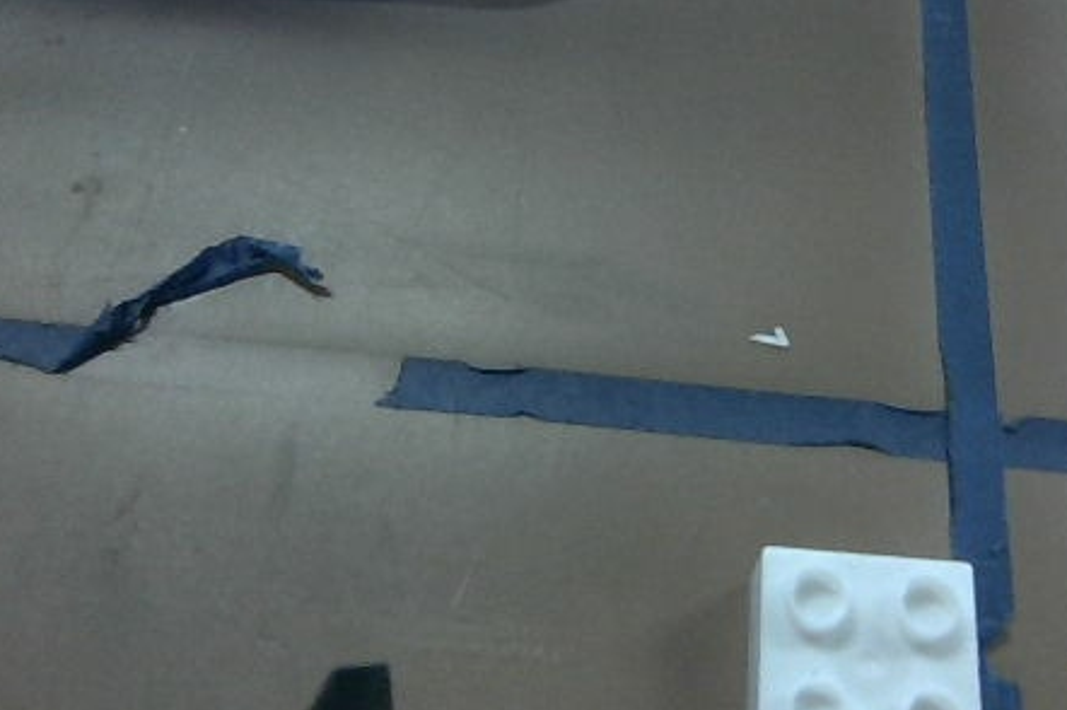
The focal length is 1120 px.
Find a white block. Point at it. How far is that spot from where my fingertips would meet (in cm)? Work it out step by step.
Where the fingertips would meet: at (727, 689), depth ~ 16.0 cm
White block: at (863, 648), depth ~ 16.1 cm
Ahead = object depth - fingertip depth = 16.1 - 16.0 = 0.1 cm
Right of the fingertips ~ 1.9 cm
Down from the fingertips ~ -0.6 cm
Distance = sqrt(ahead**2 + right**2 + down**2) = sqrt(0.1**2 + 1.9**2 + (-0.6)**2) = 2.0 cm
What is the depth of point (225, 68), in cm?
23.4
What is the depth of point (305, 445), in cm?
19.6
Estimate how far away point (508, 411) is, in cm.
20.0
